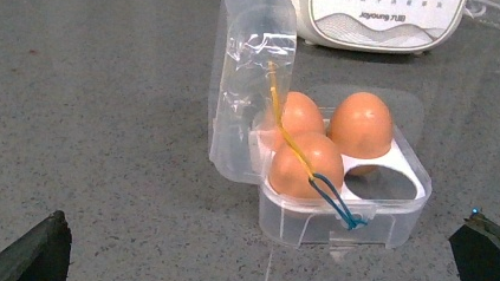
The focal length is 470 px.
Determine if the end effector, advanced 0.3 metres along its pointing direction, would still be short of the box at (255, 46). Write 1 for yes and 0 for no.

0

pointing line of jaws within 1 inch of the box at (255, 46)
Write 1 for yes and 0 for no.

1

